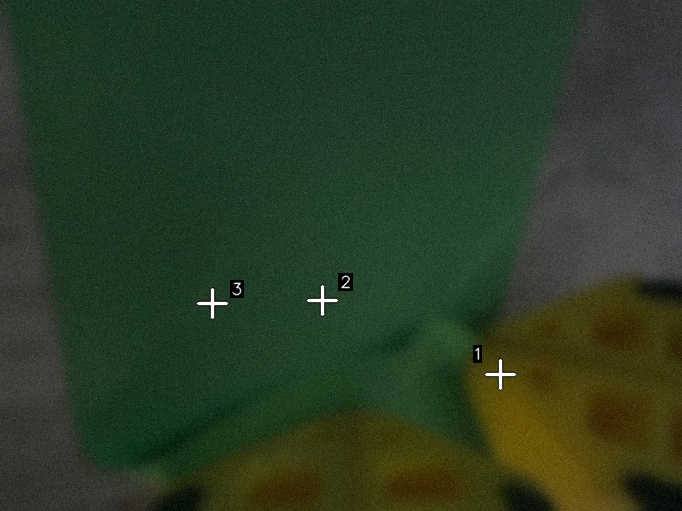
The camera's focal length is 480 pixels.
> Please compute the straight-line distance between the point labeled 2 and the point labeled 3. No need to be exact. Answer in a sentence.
The real-world distance between the point labeled 2 and the point labeled 3 is approximately 0.02 m.
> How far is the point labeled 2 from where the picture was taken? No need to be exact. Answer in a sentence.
The point labeled 2 appears at a camera distance of 0.08 m.
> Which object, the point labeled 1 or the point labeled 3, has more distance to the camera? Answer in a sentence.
Measured from the camera, the farther of the point labeled 1 and the point labeled 3 is the point labeled 1.
